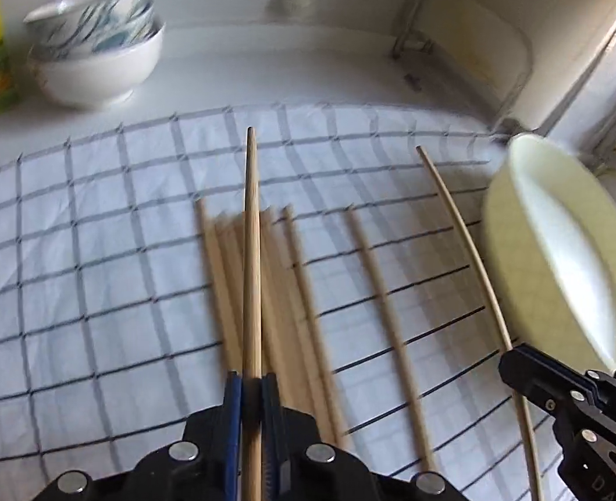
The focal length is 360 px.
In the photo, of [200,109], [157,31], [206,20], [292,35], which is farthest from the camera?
[292,35]

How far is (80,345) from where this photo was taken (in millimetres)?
179

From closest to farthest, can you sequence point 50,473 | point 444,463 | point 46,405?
point 50,473
point 46,405
point 444,463

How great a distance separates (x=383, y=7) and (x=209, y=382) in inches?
21.51

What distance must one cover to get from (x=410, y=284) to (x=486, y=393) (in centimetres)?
10.7

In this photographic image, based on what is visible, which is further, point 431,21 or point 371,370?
point 431,21

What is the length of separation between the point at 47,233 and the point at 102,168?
69 millimetres

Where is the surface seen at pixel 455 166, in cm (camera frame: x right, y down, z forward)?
(17.2, -10.0, 38.2)

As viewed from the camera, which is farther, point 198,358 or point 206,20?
point 206,20

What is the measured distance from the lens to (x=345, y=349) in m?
0.23

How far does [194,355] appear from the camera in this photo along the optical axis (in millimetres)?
198

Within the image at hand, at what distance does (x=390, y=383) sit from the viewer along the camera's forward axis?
22.2 centimetres

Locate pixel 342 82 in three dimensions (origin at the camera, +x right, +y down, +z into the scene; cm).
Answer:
(5.1, -21.7, 42.5)

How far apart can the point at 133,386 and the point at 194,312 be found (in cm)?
6.0

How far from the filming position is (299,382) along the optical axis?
20.2 centimetres

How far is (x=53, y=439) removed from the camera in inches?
5.65

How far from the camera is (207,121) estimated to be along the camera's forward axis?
28.7 centimetres

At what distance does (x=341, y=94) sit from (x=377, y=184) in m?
0.16

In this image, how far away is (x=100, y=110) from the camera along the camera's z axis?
301mm

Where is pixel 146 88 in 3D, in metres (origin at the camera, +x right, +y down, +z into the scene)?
(-0.168, -0.184, 0.334)

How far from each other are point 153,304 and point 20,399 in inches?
4.31

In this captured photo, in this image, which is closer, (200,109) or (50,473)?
(50,473)

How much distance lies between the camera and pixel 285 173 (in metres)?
0.30
